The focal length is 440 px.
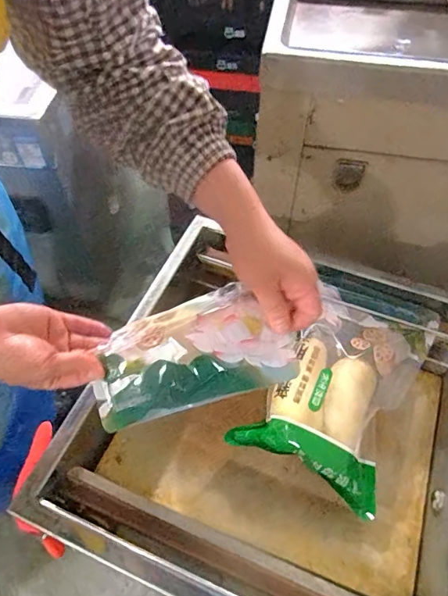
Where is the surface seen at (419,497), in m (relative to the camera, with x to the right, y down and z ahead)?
(0.223, 0.228, 0.503)

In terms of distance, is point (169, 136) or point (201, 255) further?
point (201, 255)

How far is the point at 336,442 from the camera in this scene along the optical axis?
478 mm

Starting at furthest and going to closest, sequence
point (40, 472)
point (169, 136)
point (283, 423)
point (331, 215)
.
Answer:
point (331, 215)
point (283, 423)
point (40, 472)
point (169, 136)

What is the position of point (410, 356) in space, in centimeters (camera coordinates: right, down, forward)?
(23.0, 7.2, 54.2)

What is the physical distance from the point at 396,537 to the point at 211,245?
0.421 m

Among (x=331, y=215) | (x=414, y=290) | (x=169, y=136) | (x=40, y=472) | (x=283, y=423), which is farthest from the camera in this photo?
(x=331, y=215)

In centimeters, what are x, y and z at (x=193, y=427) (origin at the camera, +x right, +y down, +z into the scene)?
(-3.8, 16.1, 54.3)

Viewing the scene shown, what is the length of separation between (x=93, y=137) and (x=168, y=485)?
38.5 cm

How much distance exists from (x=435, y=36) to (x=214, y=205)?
538 mm

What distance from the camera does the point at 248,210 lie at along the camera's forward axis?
0.389 metres

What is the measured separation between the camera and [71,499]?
43.7cm

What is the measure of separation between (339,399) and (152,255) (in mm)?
1029

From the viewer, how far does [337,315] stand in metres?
0.570

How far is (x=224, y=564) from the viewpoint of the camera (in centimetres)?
40.5

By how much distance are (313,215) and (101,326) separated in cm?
37.9

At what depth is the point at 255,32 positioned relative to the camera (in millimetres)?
977

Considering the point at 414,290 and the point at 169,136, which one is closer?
the point at 169,136

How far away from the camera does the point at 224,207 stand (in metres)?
0.394

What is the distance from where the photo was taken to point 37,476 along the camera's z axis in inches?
16.87

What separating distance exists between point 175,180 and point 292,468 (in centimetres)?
35.5

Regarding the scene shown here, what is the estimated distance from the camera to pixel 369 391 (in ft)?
1.695

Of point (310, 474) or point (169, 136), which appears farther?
point (310, 474)
